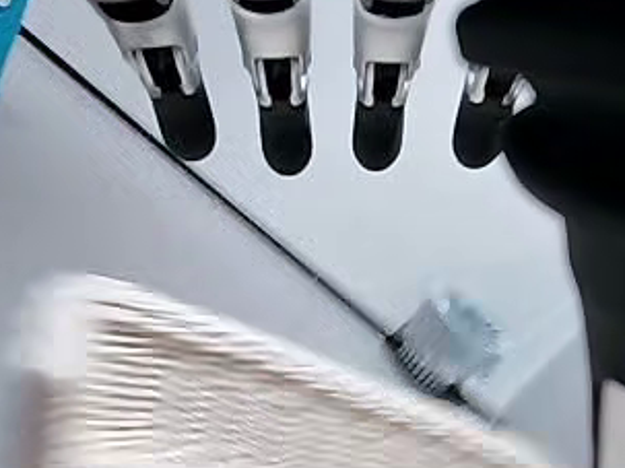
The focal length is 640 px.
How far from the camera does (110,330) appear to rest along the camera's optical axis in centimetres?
29.0

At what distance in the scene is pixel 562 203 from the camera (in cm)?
6.6

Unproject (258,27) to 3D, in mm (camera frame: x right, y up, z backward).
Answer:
(-13, 48, -164)

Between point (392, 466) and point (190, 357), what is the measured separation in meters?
0.150

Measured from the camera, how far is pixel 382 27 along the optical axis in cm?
16.1

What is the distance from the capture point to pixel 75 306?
0.283 meters

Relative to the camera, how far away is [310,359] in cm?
34.8

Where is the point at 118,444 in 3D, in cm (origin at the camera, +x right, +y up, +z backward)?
(-8.9, -9.6, -28.5)

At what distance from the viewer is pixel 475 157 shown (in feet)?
0.593

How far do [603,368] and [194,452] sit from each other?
0.870 feet

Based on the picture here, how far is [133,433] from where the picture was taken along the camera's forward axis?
0.291 m

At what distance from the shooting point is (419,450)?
1.266 feet

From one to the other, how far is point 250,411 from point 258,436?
1.5 centimetres

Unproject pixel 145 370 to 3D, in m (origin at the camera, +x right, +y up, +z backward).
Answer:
(-0.079, -0.064, -0.298)

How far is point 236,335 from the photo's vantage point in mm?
323

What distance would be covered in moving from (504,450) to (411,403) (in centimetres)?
7.9

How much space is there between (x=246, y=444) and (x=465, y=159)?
0.205 m
